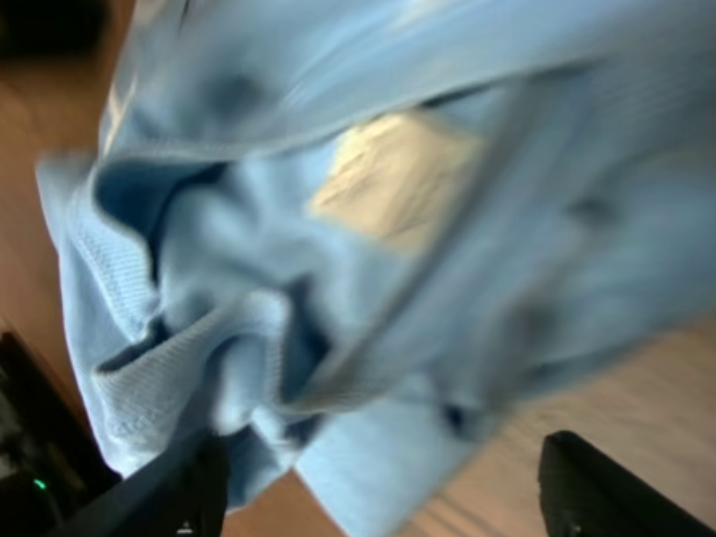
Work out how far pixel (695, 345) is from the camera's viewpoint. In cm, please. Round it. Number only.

11

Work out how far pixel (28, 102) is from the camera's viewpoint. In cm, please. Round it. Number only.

32

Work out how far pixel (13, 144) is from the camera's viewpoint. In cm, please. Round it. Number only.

34

